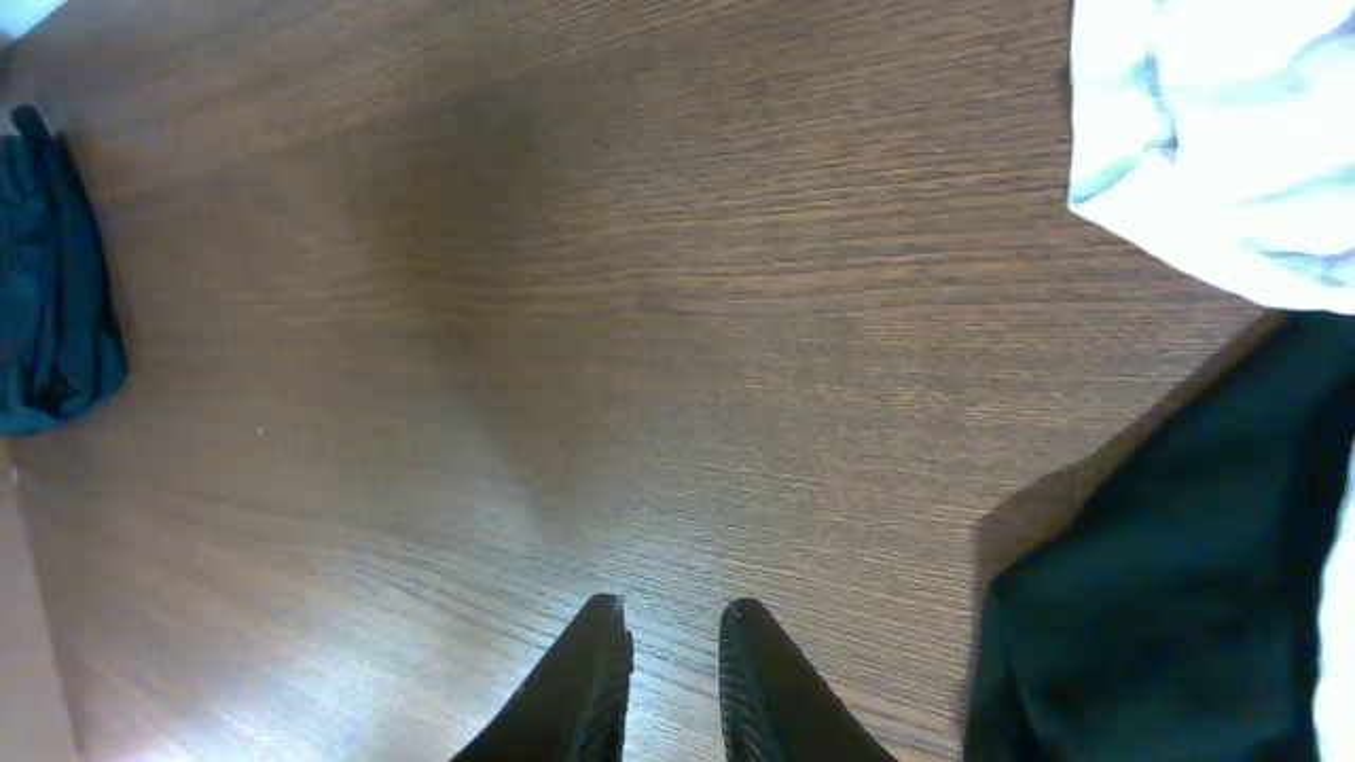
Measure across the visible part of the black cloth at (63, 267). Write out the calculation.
True size ≈ 22.4 cm
Opposite edges: (63, 151), (63, 422)
Size in the image = 422 − 151 = 271 px
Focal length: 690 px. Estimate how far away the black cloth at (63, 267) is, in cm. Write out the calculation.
Depth = focal length × true size ÷ size in the image = 690 × 22.4 ÷ 271 = 57.0 cm
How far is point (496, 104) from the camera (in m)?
0.306
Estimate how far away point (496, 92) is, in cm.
30.4
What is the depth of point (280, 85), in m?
0.394
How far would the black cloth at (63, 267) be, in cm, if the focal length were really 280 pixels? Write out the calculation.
Depth = focal length × true size ÷ size in the image = 280 × 22.4 ÷ 271 = 23.1 cm
